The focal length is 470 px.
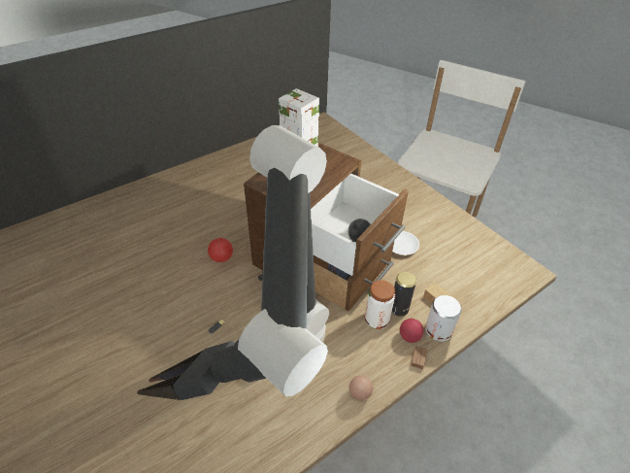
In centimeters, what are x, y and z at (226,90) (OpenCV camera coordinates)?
(-32.2, -53.1, 171.5)

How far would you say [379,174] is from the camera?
1.762 m

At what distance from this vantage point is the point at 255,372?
0.705m

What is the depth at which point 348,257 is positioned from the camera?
3.798 feet

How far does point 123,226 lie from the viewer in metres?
1.535

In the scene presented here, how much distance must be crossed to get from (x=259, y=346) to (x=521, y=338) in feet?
6.102

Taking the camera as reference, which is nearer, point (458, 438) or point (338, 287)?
point (338, 287)

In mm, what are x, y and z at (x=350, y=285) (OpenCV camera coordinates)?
(93, 126, 1215)

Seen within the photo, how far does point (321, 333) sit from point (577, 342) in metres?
1.557

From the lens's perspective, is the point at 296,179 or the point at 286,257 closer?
the point at 286,257

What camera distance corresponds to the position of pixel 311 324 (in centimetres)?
114.7

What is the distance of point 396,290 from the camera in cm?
123.9

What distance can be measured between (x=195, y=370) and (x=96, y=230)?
3.090 ft

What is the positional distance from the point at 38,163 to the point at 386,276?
1.128m

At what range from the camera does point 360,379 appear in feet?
3.622

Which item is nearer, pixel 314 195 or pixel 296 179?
pixel 296 179

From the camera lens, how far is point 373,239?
3.807 ft
